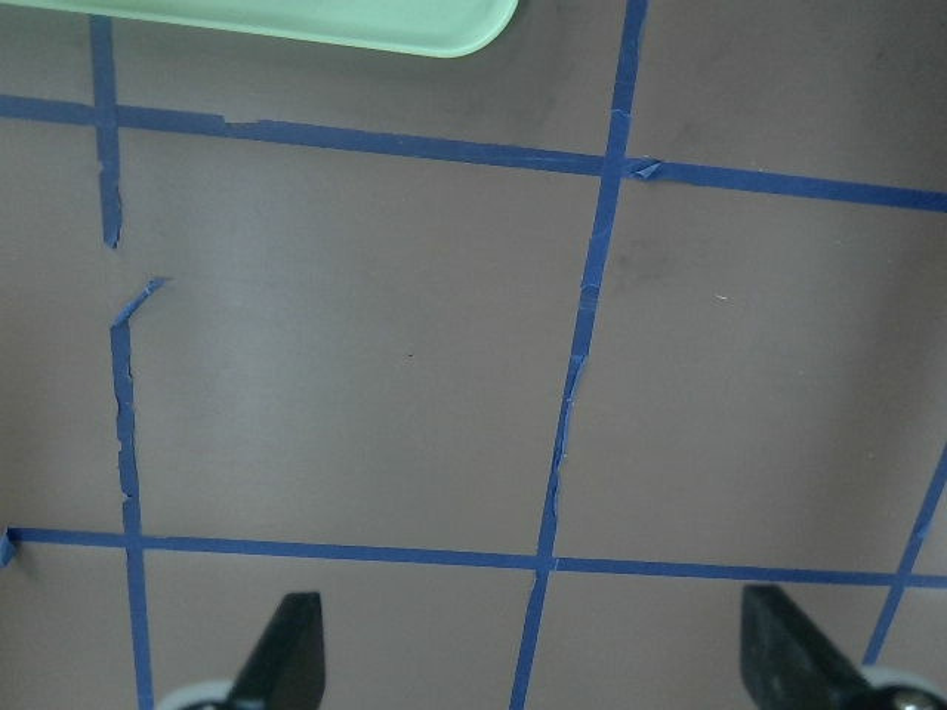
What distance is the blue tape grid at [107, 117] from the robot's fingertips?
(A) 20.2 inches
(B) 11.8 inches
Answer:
(B)
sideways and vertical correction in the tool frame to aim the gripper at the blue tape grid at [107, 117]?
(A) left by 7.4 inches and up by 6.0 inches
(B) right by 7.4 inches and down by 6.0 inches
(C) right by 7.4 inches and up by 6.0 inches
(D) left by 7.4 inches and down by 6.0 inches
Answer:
(A)
